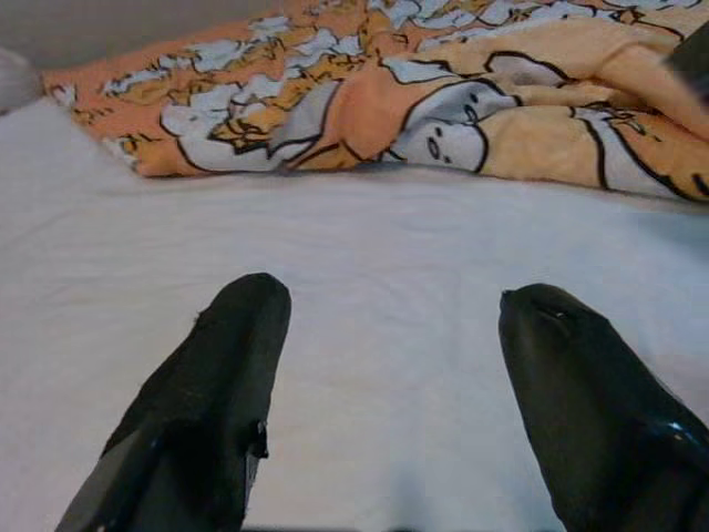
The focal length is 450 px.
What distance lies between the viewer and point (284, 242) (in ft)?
1.42

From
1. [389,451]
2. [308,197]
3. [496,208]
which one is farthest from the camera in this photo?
[308,197]

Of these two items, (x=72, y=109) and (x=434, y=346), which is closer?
(x=434, y=346)

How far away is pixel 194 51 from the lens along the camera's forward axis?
95.2 centimetres

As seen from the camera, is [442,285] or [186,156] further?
[186,156]

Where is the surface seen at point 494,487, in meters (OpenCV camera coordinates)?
(0.076, 0.121, 0.253)

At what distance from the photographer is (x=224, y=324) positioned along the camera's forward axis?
7.9cm

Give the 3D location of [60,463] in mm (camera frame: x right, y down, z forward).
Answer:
(-193, 127, 297)

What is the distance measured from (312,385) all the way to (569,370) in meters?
0.26

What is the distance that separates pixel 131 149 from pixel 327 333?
17.81 inches

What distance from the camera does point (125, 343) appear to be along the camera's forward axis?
368 mm

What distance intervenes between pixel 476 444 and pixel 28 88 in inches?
42.11

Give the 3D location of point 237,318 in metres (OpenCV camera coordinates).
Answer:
(-0.021, 0.009, 0.081)

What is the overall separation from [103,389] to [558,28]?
573 mm

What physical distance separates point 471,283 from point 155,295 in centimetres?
27.3

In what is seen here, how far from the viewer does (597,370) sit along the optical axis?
6.8 centimetres

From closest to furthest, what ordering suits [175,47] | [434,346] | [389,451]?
[389,451]
[434,346]
[175,47]

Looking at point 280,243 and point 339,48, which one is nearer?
point 280,243

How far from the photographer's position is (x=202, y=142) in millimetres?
522

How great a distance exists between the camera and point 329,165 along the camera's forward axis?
1.637ft

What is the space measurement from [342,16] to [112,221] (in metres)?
0.71

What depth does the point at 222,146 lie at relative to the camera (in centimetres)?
51.5

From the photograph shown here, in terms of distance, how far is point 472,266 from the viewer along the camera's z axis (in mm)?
372
